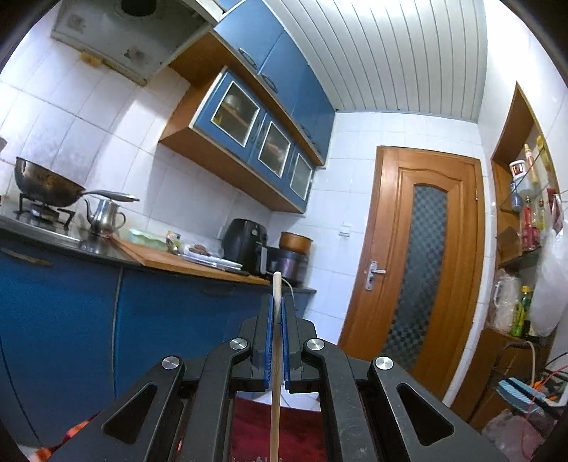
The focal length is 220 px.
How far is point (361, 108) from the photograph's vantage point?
1.583m

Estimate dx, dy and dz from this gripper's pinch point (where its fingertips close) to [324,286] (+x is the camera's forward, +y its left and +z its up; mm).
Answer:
(1331, -310, -258)

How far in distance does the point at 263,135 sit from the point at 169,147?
0.516 metres

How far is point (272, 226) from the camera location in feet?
5.835

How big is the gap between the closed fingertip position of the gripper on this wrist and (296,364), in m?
0.061

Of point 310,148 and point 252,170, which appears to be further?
point 310,148

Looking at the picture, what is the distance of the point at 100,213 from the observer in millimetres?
674

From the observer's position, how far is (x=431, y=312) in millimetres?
1039

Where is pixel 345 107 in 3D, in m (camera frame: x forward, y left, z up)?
(1.637, -0.596, 1.217)

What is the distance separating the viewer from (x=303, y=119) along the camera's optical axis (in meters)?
1.276

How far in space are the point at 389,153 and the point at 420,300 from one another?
3.346 ft

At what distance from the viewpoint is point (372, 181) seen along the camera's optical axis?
1436 mm

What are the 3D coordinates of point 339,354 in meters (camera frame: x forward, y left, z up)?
(0.072, -0.022, -0.041)

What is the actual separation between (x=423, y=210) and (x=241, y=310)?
122.8 centimetres

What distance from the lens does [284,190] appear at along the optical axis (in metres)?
1.371

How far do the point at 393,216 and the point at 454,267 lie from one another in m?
0.523

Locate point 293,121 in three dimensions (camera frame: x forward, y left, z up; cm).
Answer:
(118.4, -8.3, 73.6)

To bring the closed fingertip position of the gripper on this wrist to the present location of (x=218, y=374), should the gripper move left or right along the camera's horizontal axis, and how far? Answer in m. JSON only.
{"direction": "left", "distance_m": 0.020}

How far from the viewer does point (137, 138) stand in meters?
0.805

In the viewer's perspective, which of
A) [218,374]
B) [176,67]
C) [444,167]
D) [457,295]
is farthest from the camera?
[444,167]

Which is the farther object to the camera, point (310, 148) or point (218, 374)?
point (310, 148)

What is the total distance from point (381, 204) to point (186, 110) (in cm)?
124.9

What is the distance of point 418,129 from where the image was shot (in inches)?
51.53

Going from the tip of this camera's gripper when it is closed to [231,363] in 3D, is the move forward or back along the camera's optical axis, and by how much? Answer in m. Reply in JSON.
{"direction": "back", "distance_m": 0.062}

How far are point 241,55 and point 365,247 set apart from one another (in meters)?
1.310

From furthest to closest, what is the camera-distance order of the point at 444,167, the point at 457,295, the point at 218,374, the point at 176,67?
the point at 444,167, the point at 457,295, the point at 176,67, the point at 218,374
